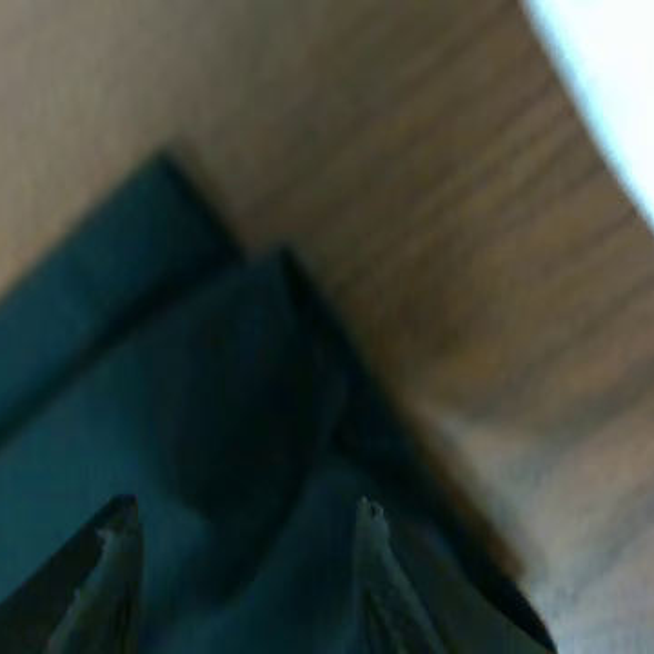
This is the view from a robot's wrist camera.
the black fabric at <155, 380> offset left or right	left by 24 mm
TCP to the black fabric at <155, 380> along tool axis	60 mm
